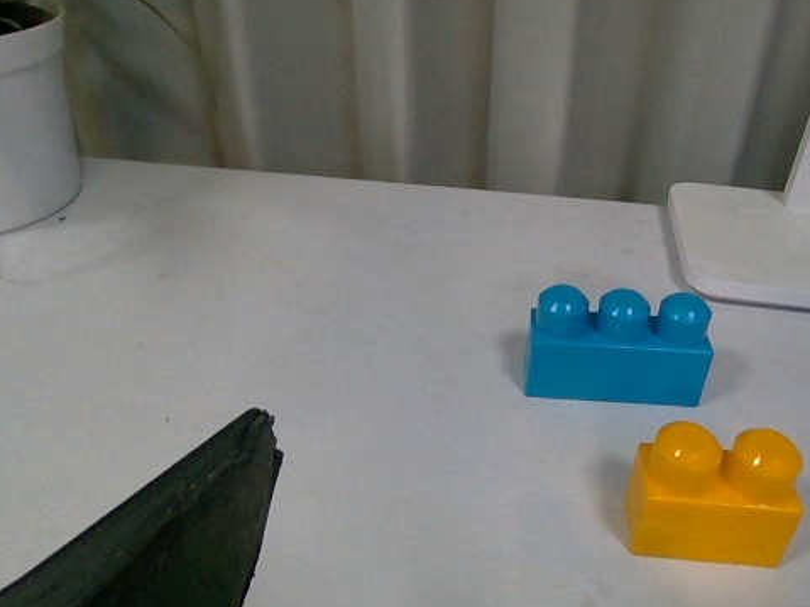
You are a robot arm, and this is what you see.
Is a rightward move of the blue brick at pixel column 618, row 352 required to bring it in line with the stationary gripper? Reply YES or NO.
NO

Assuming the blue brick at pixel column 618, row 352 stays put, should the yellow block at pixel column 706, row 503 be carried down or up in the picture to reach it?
up

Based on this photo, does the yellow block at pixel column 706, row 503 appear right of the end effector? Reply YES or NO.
YES

